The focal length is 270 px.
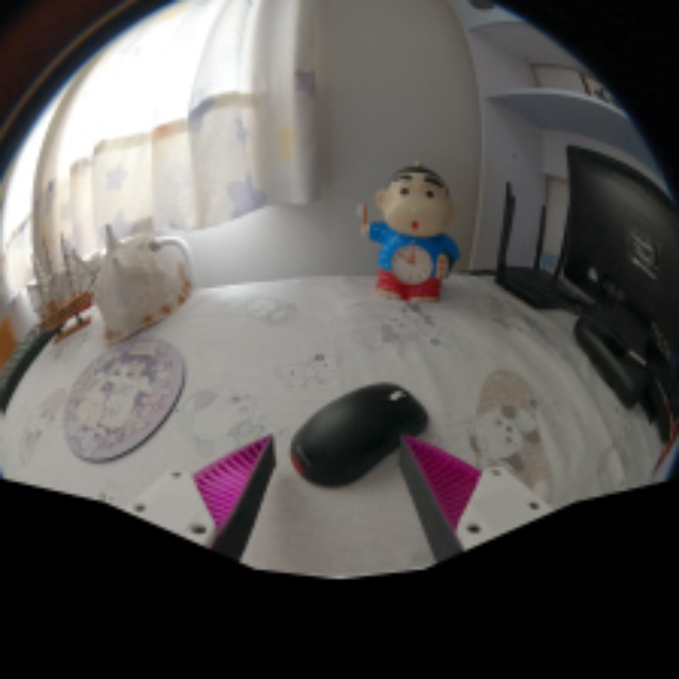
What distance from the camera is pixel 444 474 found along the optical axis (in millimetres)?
104

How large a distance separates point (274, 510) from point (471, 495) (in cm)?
14.6

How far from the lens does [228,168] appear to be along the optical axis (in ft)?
1.456

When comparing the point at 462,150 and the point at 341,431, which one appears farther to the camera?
the point at 462,150

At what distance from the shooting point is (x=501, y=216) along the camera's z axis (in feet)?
2.063

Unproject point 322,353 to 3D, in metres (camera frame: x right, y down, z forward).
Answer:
(-0.021, 0.018, 0.319)

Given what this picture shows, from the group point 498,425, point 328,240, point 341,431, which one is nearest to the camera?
point 341,431

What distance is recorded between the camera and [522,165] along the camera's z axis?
1.722 feet

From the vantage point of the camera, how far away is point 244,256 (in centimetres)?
70.1

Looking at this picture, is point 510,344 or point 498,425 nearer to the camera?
point 498,425

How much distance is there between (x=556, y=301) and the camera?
0.414 m

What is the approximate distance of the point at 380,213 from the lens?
2.156ft

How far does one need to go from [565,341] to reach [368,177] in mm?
593

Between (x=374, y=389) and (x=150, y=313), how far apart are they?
0.385 m

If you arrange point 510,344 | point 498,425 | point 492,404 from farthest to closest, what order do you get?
1. point 510,344
2. point 492,404
3. point 498,425

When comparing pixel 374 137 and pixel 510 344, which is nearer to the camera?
pixel 510 344

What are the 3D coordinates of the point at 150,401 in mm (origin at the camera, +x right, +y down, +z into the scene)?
(-215, 71, 236)

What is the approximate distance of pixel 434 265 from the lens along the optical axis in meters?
0.381

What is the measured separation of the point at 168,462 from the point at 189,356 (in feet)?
0.524

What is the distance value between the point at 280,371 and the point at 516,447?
0.266 metres

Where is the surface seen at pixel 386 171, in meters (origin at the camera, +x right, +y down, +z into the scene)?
(0.122, -0.437, 0.587)

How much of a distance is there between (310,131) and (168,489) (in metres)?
0.633

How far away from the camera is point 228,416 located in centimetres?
23.5
